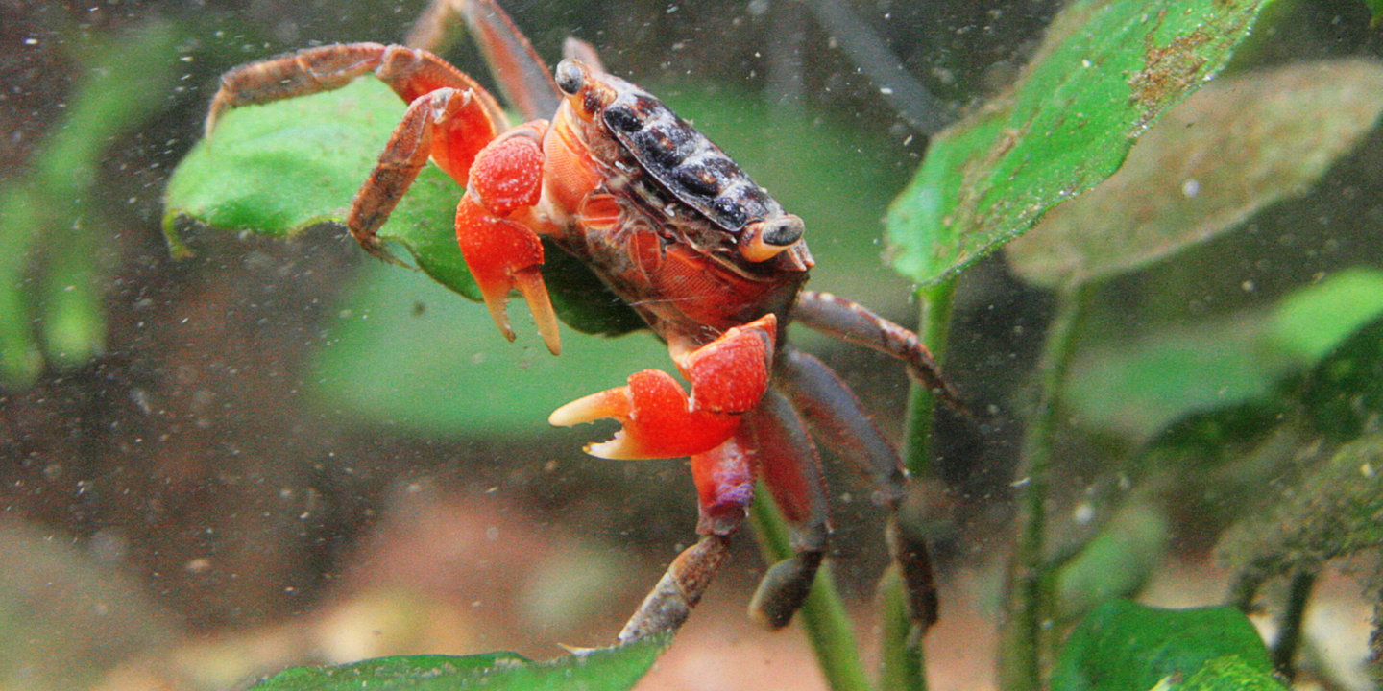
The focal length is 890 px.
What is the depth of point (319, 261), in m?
0.060
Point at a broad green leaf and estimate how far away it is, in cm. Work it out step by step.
Location: (459, 363)
Edge pixels: (321, 348), (672, 370)
Apparent span = √((672 − 321)² + (370 − 348)²) = 352 px
Actual span ≈ 2.4 cm
Distance = focal length × actual span ÷ apparent span = 890 × 2.4 ÷ 352 = 6.1 cm
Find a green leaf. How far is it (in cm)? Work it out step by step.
Location: (326, 181)
Edge pixels: (205, 140), (641, 322)
Apparent span = √((641 − 205)² + (322 − 140)²) = 472 px
Actual span ≈ 2.5 cm
Distance = focal length × actual span ÷ apparent span = 890 × 2.5 ÷ 472 = 4.7 cm
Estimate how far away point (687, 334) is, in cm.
5.1
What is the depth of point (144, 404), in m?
0.059
